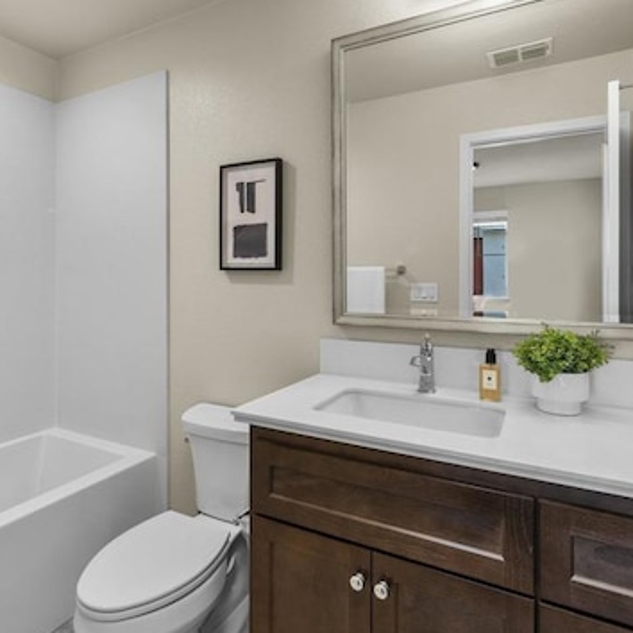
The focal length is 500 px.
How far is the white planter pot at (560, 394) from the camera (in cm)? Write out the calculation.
Edges: (532, 394), (589, 394)
True span ~ 14.8 cm
Span in pixels = 589 - 532 = 57 px
Depth = focal length * true span / span in pixels = 500 * 14.8 / 57 = 129.8 cm
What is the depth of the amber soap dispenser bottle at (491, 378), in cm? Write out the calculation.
Edges: (489, 348), (490, 401)
True span ~ 15.3 cm
Span in pixels = sqrt((490 - 489)**2 + (401 - 348)**2) = 53 px
Depth = focal length * true span / span in pixels = 500 * 15.3 / 53 = 144.3 cm
